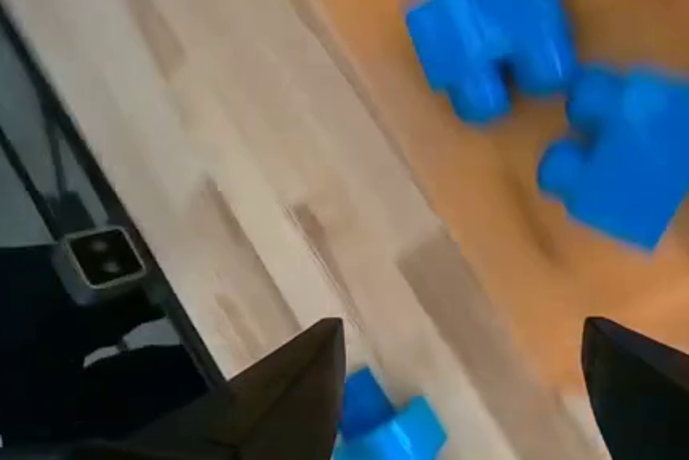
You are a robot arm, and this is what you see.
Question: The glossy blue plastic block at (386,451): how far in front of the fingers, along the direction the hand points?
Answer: About 0.133m.

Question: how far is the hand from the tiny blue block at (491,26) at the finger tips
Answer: Estimated at 0.153m.

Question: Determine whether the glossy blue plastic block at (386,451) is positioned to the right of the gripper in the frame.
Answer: No

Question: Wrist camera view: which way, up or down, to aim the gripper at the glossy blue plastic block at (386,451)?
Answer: The gripper should go down.

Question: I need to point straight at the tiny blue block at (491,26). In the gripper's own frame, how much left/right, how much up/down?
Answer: Go 0.018m to the right and 0.067m up.

